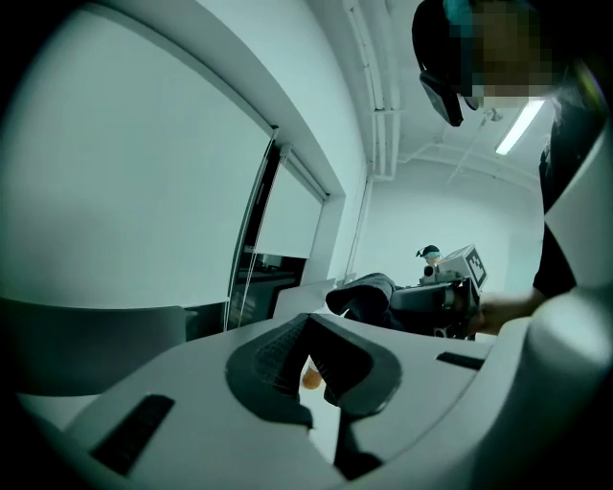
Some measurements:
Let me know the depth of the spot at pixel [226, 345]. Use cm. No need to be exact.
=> Roughly 6cm
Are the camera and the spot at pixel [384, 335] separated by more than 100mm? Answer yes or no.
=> No
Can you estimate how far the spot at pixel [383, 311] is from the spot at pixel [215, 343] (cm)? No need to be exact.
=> Roughly 18cm
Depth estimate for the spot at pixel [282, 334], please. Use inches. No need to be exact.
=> Roughly 3in
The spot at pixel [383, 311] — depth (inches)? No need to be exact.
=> Roughly 6in
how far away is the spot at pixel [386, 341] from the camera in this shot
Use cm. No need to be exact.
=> Roughly 6cm
